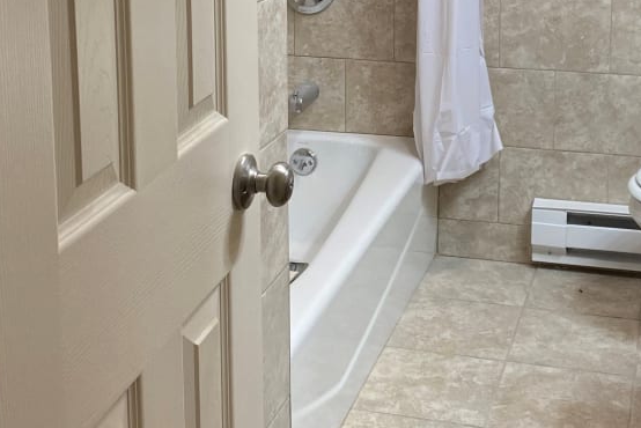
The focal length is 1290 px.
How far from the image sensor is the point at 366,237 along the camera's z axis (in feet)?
10.8

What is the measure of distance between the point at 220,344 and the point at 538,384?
1842 millimetres

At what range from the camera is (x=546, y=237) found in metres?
4.00

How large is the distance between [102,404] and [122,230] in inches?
6.4

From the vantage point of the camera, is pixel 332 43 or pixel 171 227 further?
pixel 332 43

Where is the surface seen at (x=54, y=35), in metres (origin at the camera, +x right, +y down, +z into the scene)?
(-0.22, -0.15, 1.08)

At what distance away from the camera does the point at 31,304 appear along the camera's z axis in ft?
3.37

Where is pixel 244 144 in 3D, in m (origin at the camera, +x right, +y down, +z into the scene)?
(-0.09, -0.09, 1.59)

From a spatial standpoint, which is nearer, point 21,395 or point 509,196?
point 21,395

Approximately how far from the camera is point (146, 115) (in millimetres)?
1268

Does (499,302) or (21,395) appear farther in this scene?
(499,302)

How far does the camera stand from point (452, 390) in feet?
10.6

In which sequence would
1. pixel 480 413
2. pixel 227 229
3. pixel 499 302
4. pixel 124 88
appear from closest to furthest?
pixel 124 88
pixel 227 229
pixel 480 413
pixel 499 302

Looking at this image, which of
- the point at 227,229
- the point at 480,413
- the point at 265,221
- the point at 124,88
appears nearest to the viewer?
the point at 124,88

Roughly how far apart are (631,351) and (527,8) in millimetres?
1089

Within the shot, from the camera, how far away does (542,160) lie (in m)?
4.00

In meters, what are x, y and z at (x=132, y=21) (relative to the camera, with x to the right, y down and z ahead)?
(-0.18, -0.18, 1.22)

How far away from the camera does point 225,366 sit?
1581 millimetres

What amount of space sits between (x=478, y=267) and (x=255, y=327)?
96.9 inches

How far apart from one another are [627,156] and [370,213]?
936 mm

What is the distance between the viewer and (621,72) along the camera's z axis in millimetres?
3831

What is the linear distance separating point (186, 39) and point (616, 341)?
240 cm

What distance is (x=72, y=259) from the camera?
1.12 m
